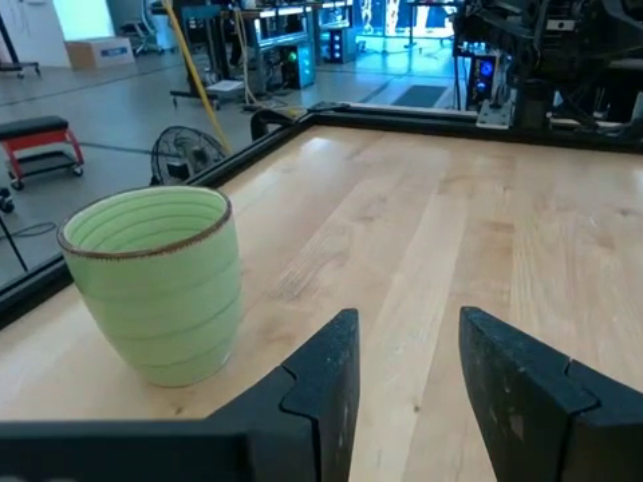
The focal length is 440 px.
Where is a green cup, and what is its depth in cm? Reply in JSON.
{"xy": [170, 222], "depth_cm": 27.6}
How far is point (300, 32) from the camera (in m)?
5.06
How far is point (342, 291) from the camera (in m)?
0.35
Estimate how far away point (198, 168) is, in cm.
175.7
